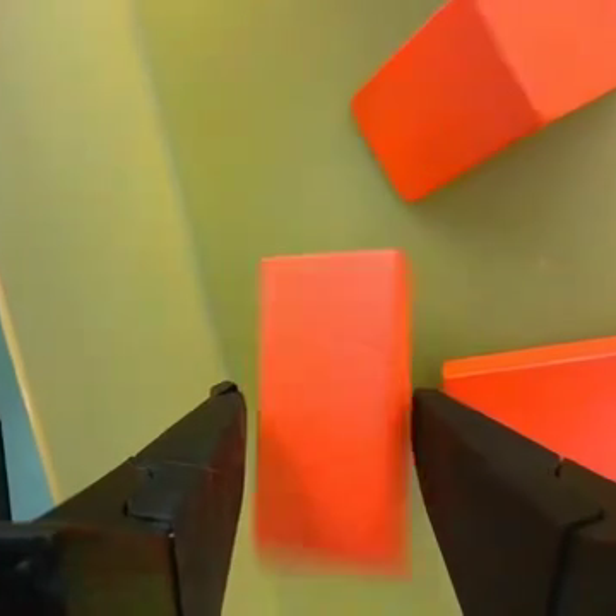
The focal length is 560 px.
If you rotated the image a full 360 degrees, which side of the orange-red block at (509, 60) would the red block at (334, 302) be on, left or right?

left

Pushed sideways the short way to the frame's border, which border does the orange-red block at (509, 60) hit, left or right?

right

